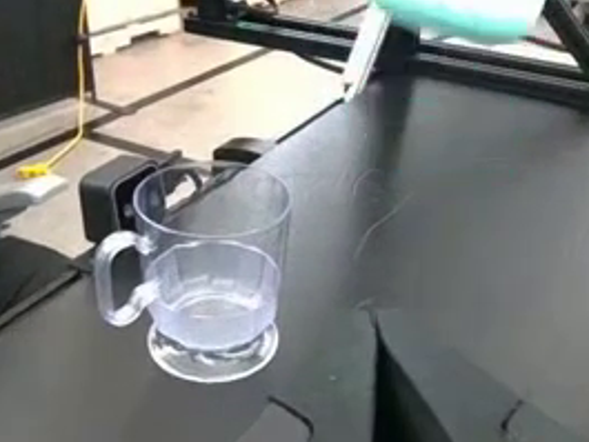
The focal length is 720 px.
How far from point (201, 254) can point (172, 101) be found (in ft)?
8.812

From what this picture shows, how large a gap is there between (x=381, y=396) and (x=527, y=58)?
738 millimetres

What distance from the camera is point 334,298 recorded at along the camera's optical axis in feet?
1.347

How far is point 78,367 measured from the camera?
356 millimetres

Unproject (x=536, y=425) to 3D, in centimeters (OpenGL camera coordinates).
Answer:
(2.3, -2.0, -6.9)

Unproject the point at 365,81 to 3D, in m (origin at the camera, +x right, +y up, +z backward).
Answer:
(0.071, 0.139, -0.713)

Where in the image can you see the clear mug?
[207, 267]

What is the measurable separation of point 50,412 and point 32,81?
261.9 cm

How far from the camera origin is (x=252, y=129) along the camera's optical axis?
268.6 cm

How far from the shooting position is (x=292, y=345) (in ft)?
1.224

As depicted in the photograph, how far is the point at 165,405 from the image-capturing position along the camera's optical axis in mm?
335

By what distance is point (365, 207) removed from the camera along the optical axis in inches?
19.80

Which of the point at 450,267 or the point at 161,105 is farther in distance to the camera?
the point at 161,105

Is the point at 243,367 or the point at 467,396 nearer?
the point at 467,396

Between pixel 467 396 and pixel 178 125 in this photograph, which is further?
pixel 178 125

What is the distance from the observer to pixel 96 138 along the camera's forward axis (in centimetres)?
257.6

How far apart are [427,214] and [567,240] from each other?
0.094 metres

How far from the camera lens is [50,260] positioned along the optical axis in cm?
85.6
